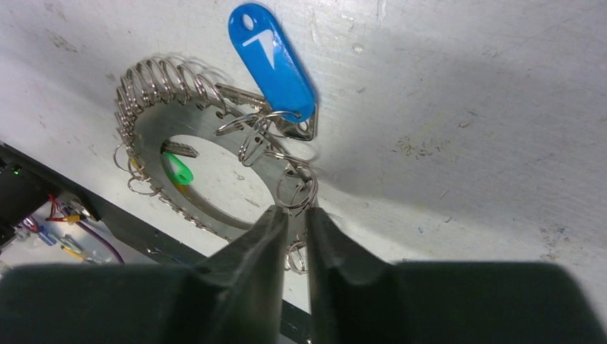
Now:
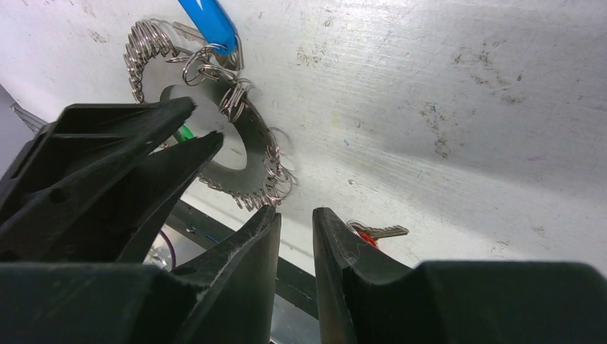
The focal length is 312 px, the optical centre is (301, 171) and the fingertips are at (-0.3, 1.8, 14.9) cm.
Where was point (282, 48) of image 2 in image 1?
[378, 130]
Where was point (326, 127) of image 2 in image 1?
[400, 212]
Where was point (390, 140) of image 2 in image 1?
[482, 241]
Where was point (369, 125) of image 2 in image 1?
[462, 224]
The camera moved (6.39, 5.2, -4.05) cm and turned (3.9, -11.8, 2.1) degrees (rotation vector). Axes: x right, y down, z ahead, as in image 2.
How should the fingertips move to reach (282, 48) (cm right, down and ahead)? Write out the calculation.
Match in image 1: (378, 130)
Lens distortion: small
Without the rotation = (378, 130) rotated by (-3.9, 11.8, -2.1) degrees = (449, 145)
Disparity in x = 449 - 282 = 167 px
Pixels from centre = 449 - 301 = 148 px
Depth = (focal length * move right - pixels from centre * move ahead) / disparity = (312 * 6.39 - 148 * (-4.05)) / 167 = (1993.68 - (-599.4)) / 167 = 2593.08 / 167 = 15.5 cm
Right of the camera = (x - centre x) * depth / focal length = (282 - 301) * 15.5 / 312 = -0.9 cm
Down from the camera = (y - centre y) * depth / focal length = (48 - 171) * 15.5 / 312 = -6.1 cm
Offset = (right, down, depth) - fingertips = (-0.9, -6.1, 15.5) - (-0.3, 1.8, 14.9) = (-0.6, -7.9, 0.6) cm
Is that point where the fingertips would close? no
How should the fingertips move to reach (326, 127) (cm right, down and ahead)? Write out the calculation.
Match in image 1: (400, 212)
Lens distortion: small
Without the rotation = (400, 212) rotated by (-3.9, 11.8, -2.1) degrees = (481, 234)
Disparity in x = 481 - 326 = 155 px
Pixels from centre = 481 - 301 = 180 px
Depth = (focal length * move right - pixels from centre * move ahead) / disparity = (312 * 6.39 - 180 * (-4.05)) / 155 = (1993.68 - (-729)) / 155 = 2722.68 / 155 = 17.6 cm
Right of the camera = (x - centre x) * depth / focal length = (326 - 301) * 17.6 / 312 = 1.4 cm
Down from the camera = (y - centre y) * depth / focal length = (127 - 171) * 17.6 / 312 = -2.5 cm
Offset = (right, down, depth) - fingertips = (1.4, -2.5, 17.6) - (-0.3, 1.8, 14.9) = (1.7, -4.3, 2.7) cm
Is that point where the fingertips would close? no
